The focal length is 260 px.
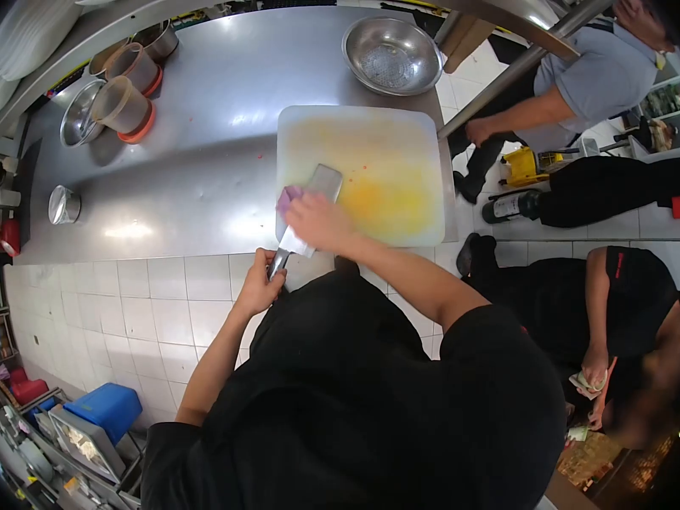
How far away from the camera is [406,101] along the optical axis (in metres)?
0.57

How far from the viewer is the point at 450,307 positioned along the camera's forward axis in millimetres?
342

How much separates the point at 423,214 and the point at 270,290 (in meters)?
0.38

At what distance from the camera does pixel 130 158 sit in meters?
0.53

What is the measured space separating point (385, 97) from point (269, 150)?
321 millimetres

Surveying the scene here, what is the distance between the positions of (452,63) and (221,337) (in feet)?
2.75

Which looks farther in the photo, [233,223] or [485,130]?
[485,130]

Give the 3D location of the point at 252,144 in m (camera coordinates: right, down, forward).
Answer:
(-0.211, -0.267, 0.569)

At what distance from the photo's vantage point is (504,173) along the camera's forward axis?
1513 mm

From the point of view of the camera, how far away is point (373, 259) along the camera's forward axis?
463 millimetres

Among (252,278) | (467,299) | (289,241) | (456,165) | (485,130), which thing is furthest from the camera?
(456,165)

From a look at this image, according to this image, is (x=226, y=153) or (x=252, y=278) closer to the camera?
(x=252, y=278)

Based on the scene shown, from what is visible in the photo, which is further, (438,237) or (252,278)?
(438,237)

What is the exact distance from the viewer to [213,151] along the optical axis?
0.56 meters

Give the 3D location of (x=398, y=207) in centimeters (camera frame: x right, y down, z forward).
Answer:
(13.5, -10.9, 58.0)

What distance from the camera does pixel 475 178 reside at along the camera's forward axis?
1.23 metres

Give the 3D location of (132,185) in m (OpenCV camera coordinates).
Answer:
(-0.580, -0.190, 0.540)

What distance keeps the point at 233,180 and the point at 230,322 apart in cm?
33.6

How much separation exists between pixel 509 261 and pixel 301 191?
1129 mm

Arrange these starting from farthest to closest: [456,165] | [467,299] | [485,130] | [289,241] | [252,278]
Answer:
[456,165] → [485,130] → [289,241] → [252,278] → [467,299]

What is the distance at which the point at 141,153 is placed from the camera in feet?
1.75

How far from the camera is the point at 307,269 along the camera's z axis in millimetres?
1372

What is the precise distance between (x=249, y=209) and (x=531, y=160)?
1.63 metres
